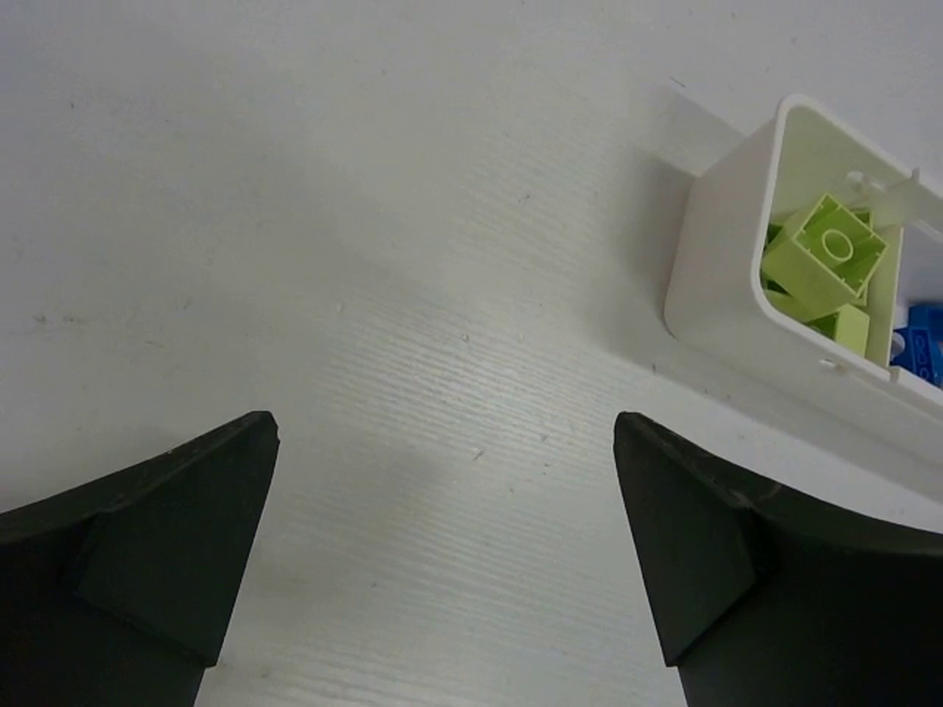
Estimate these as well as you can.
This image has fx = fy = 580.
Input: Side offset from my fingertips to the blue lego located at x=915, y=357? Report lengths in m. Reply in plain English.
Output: For the fingers to line up with the blue lego located at x=915, y=357, the hand should shift 0.226 m right.
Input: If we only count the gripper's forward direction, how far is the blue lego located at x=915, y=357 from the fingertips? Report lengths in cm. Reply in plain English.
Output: To be level with the blue lego located at x=915, y=357, the gripper must still advance 9.9 cm.
